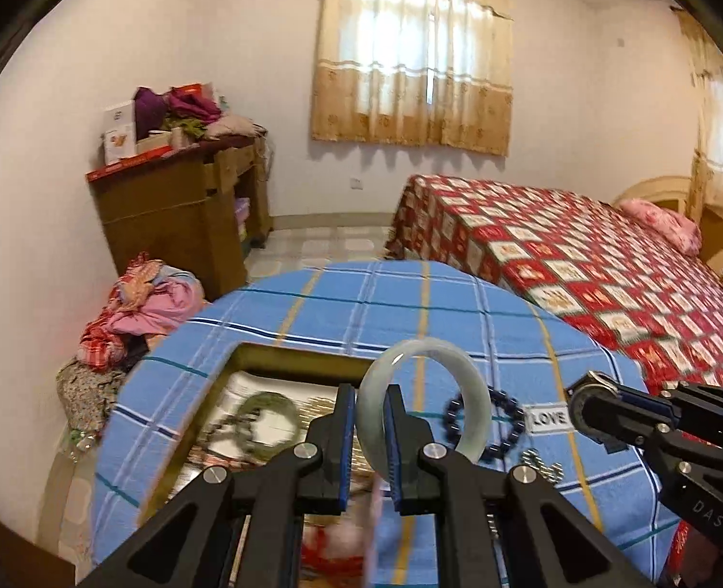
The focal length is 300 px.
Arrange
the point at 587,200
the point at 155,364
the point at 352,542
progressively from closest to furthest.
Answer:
1. the point at 352,542
2. the point at 155,364
3. the point at 587,200

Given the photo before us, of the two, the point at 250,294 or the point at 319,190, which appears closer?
the point at 250,294

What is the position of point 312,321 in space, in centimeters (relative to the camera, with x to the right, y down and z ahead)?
(-5.9, 3.3, 35.1)

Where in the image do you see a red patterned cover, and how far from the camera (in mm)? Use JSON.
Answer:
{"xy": [579, 255], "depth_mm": 585}

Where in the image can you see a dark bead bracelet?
(507, 419)

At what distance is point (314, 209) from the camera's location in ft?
7.412

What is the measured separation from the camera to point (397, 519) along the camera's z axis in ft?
0.549

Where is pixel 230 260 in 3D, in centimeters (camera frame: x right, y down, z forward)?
(-61.9, -16.5, 130.0)

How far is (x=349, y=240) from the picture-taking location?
2.121m

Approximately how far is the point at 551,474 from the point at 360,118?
2.168 m

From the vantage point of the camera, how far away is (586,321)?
377 mm

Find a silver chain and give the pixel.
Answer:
[538,464]

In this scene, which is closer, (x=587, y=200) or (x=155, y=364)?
(x=155, y=364)

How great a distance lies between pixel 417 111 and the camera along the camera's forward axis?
1.807m

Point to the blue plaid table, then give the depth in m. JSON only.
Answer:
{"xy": [363, 313], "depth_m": 0.367}

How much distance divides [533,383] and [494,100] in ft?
7.611

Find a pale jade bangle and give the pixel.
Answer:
[425,346]

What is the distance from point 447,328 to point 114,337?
44.01 inches

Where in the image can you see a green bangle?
(260, 398)

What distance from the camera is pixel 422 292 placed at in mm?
405

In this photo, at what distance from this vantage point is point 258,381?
0.274 m

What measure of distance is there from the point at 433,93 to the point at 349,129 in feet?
2.198

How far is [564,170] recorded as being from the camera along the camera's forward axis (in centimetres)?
205.1
